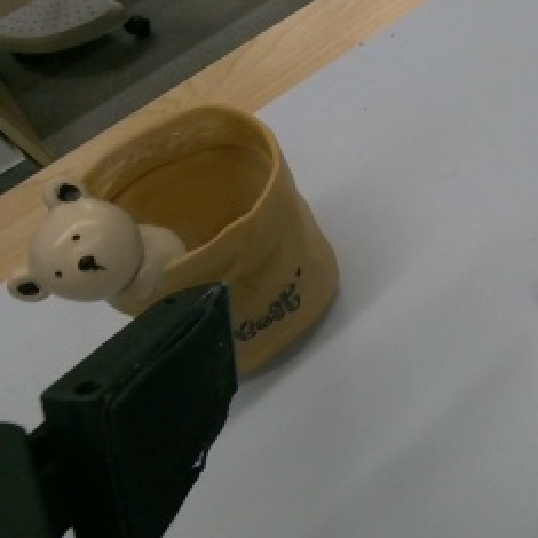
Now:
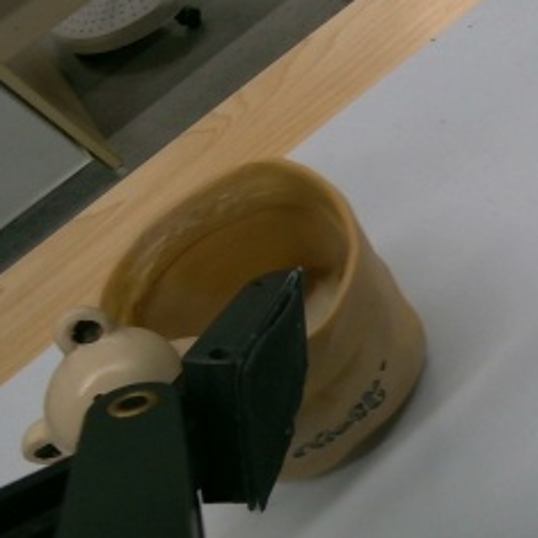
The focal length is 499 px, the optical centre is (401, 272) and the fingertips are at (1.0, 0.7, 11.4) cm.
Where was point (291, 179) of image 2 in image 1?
[233, 122]
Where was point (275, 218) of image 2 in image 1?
[216, 160]
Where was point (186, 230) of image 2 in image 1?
[141, 159]
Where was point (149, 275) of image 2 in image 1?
[109, 191]
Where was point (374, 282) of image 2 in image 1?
[292, 200]
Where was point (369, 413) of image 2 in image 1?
[287, 314]
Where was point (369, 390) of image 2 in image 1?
[286, 291]
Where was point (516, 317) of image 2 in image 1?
[413, 254]
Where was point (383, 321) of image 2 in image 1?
[298, 231]
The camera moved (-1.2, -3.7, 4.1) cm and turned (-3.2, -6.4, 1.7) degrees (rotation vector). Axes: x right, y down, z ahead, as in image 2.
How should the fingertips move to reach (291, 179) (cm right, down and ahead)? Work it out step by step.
Same point in image 1: (233, 122)
Lens distortion: small
Corrected for the turn = (233, 122) rotated by (3.2, 6.4, -1.7) degrees = (286, 100)
Shift in y = 100 - 179 = -79 px
Pixels from centre = 100 - 272 = -172 px
Depth = (focal length * move down - pixels from centre * move ahead) / shift = (499 * (-3.7) - (-172) * 4.1) / (-79) = (-1846.3 - (-705.2)) / (-79) = -1141.1 / (-79) = 14.4 cm
Right of the camera = (x - centre x) * depth / focal length = (291 - 401) * 14.4 / 499 = -3.2 cm
Down from the camera = (y - centre y) * depth / focal length = (179 - 272) * 14.4 / 499 = -2.7 cm
Offset = (right, down, depth) - fingertips = (-3.2, -2.7, 14.4) - (1.0, 0.7, 11.4) = (-4.2, -3.4, 3.0) cm
Would the fingertips close on that exact spot? no
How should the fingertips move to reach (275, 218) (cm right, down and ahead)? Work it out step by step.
Same point in image 1: (216, 160)
Lens distortion: small
Corrected for the turn = (216, 160) rotated by (3.2, 6.4, -1.7) degrees = (272, 139)
Shift in y = 139 - 218 = -79 px
Pixels from centre = 139 - 272 = -133 px
Depth = (focal length * move down - pixels from centre * move ahead) / shift = (499 * (-3.7) - (-133) * 4.1) / (-79) = (-1846.3 - (-545.3)) / (-79) = -1301 / (-79) = 16.5 cm
Right of the camera = (x - centre x) * depth / focal length = (275 - 401) * 16.5 / 499 = -4.2 cm
Down from the camera = (y - centre y) * depth / focal length = (218 - 272) * 16.5 / 499 = -1.8 cm
Offset = (right, down, depth) - fingertips = (-4.2, -1.8, 16.5) - (1.0, 0.7, 11.4) = (-5.2, -2.5, 5.1) cm
Would the fingertips close on that exact spot? no
